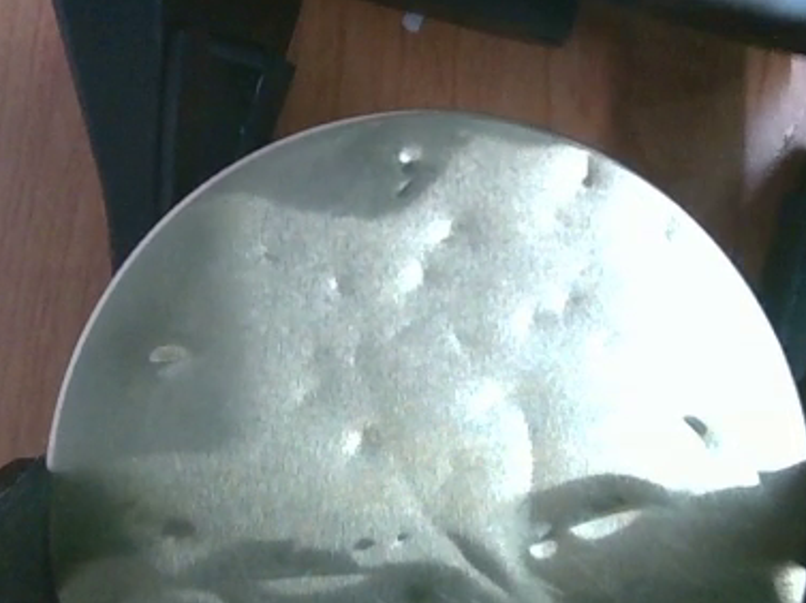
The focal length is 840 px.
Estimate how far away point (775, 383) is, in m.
0.09
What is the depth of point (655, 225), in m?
0.09
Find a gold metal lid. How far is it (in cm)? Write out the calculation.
Pixel: (428, 435)
Opposite edges: (58, 418), (802, 418)
Apparent span = 802 − 58 = 744 px
True span ≈ 8.0 cm
Depth = focal length × true span ÷ apparent span = 840 × 8.0 ÷ 744 = 9.0 cm
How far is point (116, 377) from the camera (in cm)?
9.1
